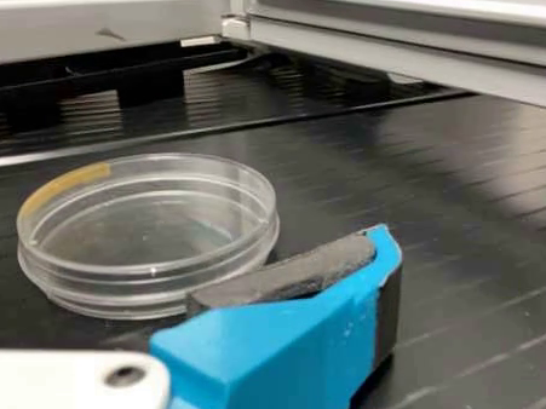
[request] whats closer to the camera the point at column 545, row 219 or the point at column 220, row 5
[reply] the point at column 545, row 219
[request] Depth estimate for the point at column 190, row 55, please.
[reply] approx. 43.8 centimetres
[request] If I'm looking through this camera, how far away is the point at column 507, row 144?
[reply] approx. 32.5 centimetres
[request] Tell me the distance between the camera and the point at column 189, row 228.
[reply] approx. 22.4 centimetres
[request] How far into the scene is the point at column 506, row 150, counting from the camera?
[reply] approx. 31.6 centimetres
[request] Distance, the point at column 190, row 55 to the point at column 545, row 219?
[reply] approx. 30.2 centimetres
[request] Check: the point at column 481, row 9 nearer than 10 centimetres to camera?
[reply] no
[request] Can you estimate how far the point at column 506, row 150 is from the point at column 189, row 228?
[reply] approx. 20.0 centimetres
